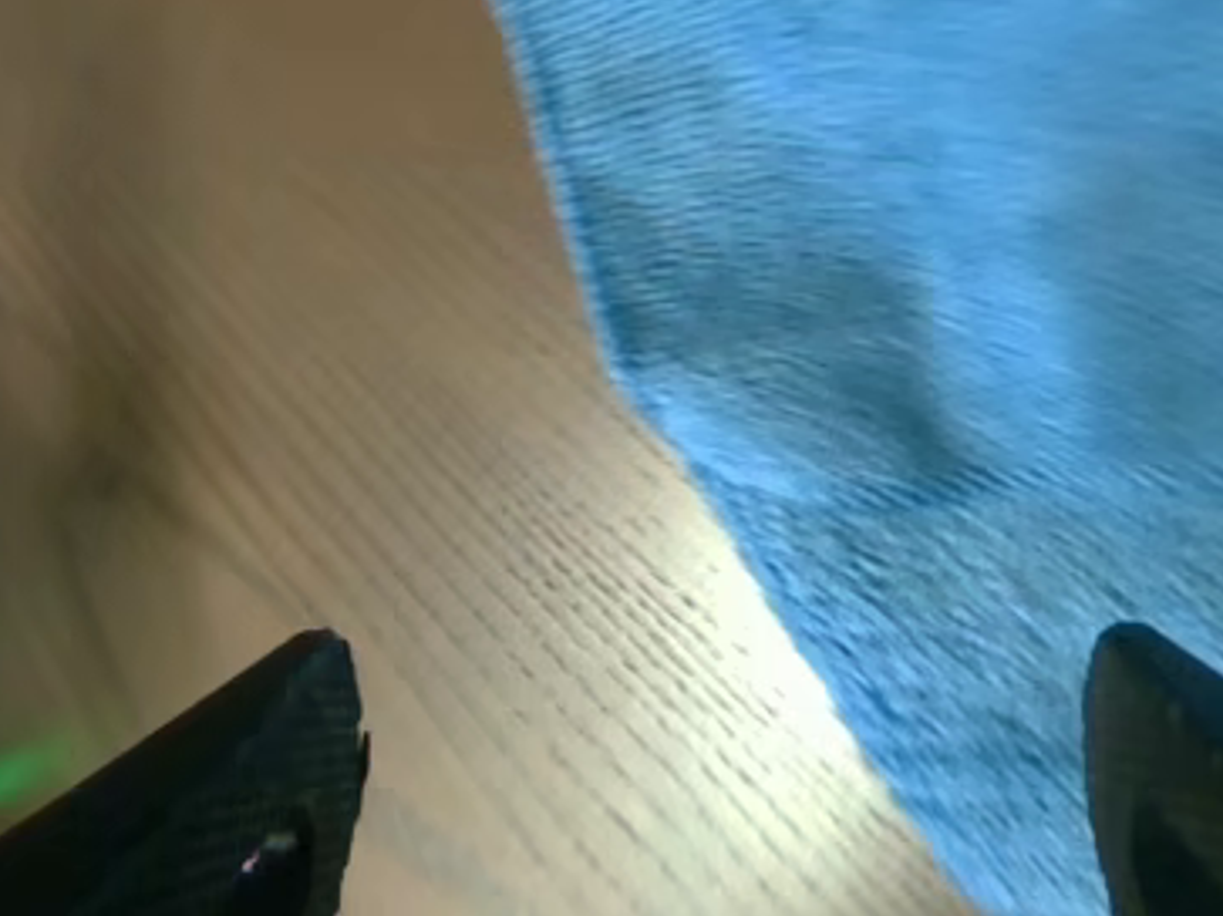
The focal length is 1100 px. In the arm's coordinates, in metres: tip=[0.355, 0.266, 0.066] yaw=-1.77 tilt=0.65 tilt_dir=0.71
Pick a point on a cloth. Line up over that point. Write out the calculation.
Cloth: at (1157, 69)
Spot straight below the gripper: (968, 534)
Offset right in the picture ≈ 0.024 m
Offset up in the picture ≈ 0.064 m
Picture right, in the arm's axes = (cos(yaw), sin(yaw)) = (cos(-1.77), sin(-1.77)) = (-0.198, -0.980)
Picture up, in the arm's axes = (-sin(yaw), cos(yaw)) = (0.980, -0.198)
Move = offset right × picture right + offset up × picture up = 0.024 × (-0.198, -0.980) + 0.064 × (0.980, -0.198) = (0.058, -0.036) m
New position = tip + move = (0.355, 0.266) + (0.058, -0.036) = (0.413, 0.230) m
Length of the move = √(0.058² + (-0.036)²) = 0.068 m
Lined up already (within 0.02 m)? 0.068 ≥ 0.02, so no
